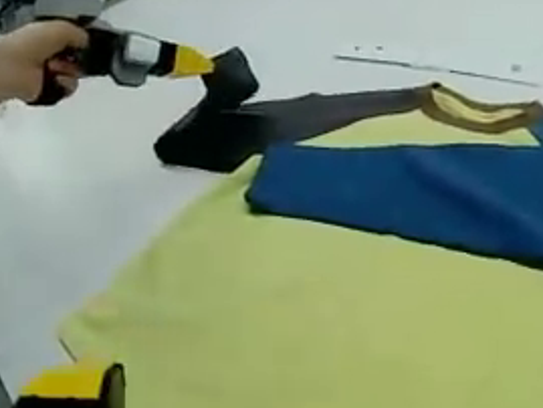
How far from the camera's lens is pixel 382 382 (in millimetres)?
223

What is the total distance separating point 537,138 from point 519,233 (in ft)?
0.412

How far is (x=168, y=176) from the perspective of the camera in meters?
0.457

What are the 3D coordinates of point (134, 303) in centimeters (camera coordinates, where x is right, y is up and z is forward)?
(-11.3, -8.0, 32.7)

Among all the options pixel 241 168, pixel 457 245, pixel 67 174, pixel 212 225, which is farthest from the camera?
pixel 67 174

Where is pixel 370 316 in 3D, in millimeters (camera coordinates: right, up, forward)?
(61, -72, 260)

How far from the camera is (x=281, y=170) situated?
384 mm

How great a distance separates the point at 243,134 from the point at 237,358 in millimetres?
270

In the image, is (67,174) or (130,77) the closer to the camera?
(130,77)

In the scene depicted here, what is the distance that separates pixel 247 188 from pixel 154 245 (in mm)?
100

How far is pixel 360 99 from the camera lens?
460 millimetres

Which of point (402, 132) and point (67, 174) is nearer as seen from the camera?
point (402, 132)

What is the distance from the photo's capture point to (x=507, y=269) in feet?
0.812

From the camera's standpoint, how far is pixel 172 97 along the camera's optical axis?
0.628 m

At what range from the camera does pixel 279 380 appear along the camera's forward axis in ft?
0.803

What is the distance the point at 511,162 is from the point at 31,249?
1.640ft

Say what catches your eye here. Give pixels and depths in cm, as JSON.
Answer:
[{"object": "garment", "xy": [378, 346], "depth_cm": 24.1}, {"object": "collar", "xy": [479, 112], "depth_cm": 38.8}]

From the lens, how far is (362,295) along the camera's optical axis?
10.74 inches
